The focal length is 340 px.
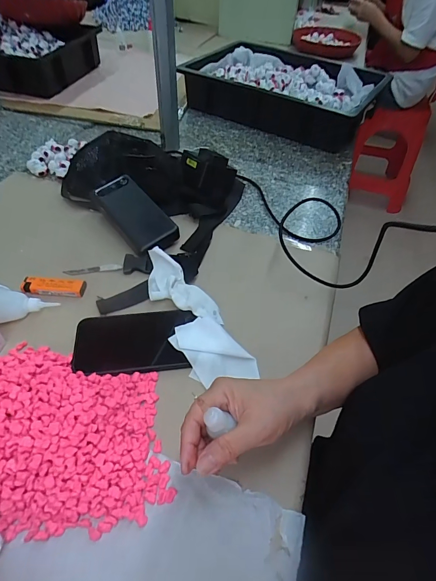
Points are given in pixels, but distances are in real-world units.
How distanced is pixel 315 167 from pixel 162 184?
1.171ft

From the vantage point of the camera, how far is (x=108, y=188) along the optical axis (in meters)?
0.557

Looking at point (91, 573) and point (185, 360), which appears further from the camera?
point (185, 360)

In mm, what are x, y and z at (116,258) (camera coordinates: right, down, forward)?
(-150, -47, 505)

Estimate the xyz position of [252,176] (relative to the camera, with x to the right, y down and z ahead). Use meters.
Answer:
(0.069, -0.229, 0.682)

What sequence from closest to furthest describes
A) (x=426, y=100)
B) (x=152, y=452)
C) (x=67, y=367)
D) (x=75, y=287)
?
(x=152, y=452)
(x=67, y=367)
(x=75, y=287)
(x=426, y=100)

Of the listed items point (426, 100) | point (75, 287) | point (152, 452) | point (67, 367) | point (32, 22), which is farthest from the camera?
point (426, 100)

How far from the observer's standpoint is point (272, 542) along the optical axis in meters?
0.287

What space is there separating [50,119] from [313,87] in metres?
0.660

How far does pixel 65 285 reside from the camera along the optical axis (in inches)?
17.95

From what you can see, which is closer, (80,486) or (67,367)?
(80,486)

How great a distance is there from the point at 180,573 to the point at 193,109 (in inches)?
36.38

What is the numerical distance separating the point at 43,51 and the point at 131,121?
1.158 ft

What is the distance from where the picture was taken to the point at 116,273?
487 mm

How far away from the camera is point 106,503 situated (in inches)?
11.55

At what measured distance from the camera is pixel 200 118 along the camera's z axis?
2.815 ft

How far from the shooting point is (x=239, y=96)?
80.7 cm

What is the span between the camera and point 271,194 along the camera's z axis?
64.3 cm

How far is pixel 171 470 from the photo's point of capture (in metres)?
0.322

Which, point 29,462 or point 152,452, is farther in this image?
point 152,452

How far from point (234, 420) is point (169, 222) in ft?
1.066

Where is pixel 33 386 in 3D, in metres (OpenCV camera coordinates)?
(-0.182, 0.094, 0.336)

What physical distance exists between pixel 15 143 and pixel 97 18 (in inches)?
42.27
